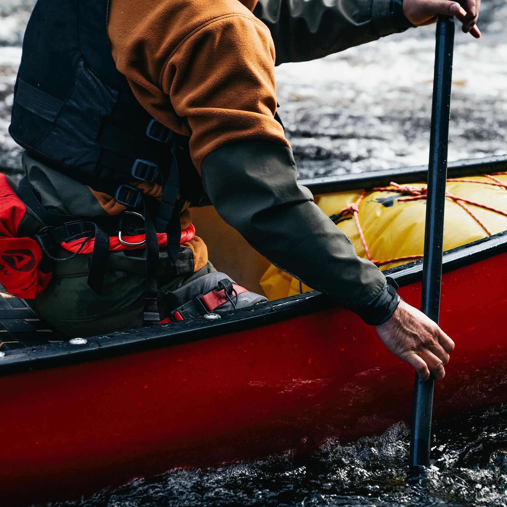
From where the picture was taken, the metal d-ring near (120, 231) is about 150 centimetres away.
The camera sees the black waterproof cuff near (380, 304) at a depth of 144 centimetres.
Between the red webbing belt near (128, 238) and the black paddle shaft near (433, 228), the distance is 59 centimetres.
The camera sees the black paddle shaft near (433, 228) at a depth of 161 centimetres.
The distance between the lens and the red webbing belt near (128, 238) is 150 centimetres.
